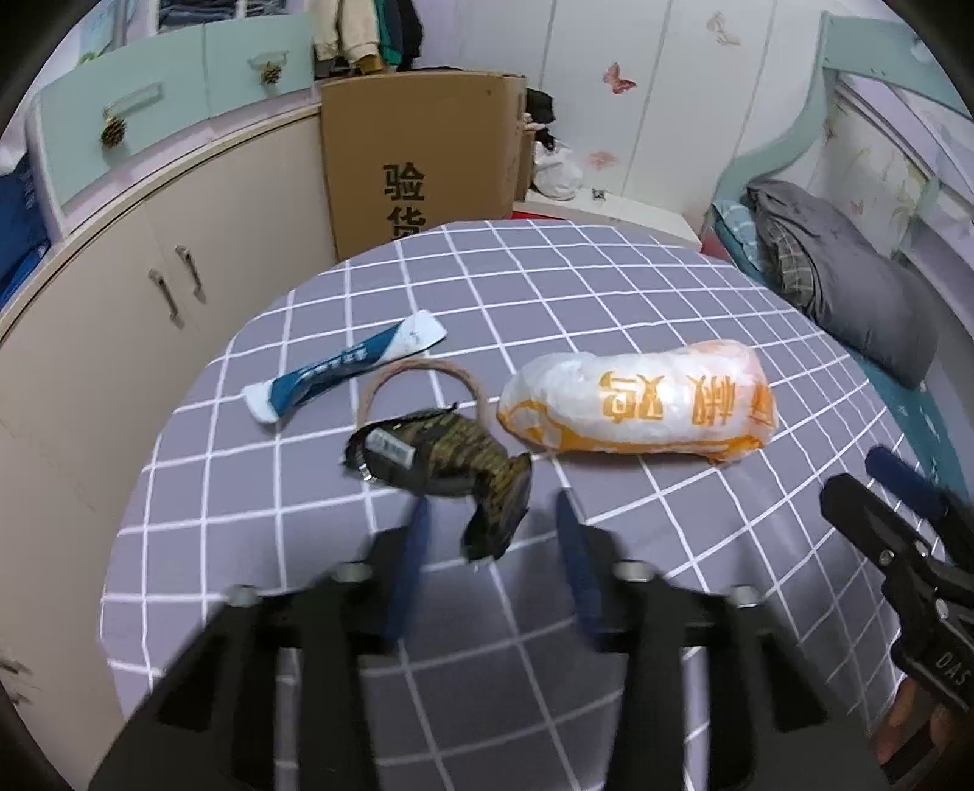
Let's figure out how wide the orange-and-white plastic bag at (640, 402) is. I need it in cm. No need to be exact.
~4 cm
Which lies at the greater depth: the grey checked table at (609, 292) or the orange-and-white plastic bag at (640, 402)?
The grey checked table
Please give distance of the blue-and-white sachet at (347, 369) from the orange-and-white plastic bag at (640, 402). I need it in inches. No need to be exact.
~5 in
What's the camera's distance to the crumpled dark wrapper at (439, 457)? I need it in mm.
~126 mm
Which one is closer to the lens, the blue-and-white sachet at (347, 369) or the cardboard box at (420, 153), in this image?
The blue-and-white sachet
